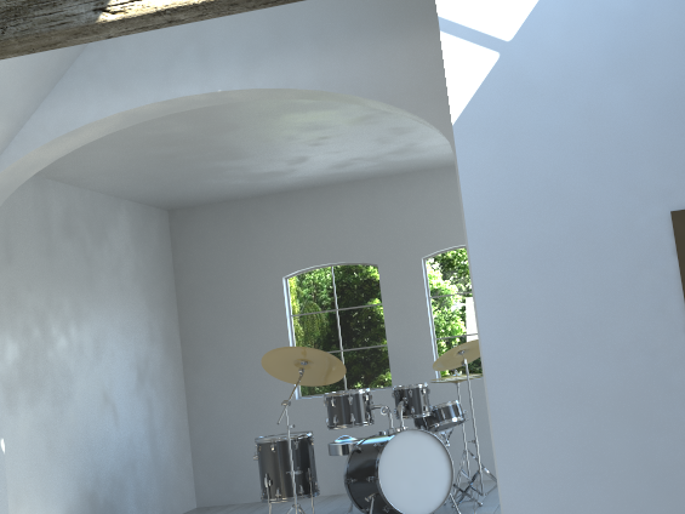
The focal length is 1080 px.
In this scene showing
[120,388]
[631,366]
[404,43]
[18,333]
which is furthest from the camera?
[120,388]

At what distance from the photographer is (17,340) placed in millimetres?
7862

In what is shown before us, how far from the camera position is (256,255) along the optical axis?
10607 mm

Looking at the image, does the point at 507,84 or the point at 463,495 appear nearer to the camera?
the point at 507,84

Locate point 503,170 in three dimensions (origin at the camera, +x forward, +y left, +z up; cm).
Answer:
(362, -55, 29)

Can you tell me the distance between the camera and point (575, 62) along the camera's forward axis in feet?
11.7

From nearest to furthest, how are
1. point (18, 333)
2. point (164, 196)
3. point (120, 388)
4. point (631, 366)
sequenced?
point (631, 366) < point (18, 333) < point (120, 388) < point (164, 196)

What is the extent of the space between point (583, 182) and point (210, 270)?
7484 millimetres

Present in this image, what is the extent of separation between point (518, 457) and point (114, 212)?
6762mm

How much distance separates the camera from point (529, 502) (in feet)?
11.6

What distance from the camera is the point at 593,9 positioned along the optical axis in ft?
11.7

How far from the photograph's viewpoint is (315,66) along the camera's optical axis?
514cm

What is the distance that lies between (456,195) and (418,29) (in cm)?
520

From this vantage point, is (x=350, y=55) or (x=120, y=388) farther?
(x=120, y=388)

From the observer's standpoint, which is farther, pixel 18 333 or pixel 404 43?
pixel 18 333

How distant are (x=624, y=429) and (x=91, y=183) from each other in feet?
21.0

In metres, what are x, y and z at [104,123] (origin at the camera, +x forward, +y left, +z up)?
(5.49, 1.21, 0.68)

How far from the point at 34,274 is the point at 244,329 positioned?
280 centimetres

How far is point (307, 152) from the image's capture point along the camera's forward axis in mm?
8712

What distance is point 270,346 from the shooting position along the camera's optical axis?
1051 cm

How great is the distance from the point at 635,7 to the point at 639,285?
93 centimetres

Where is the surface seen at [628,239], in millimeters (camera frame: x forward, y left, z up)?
(3499, -937, 58)

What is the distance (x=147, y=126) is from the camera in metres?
7.23
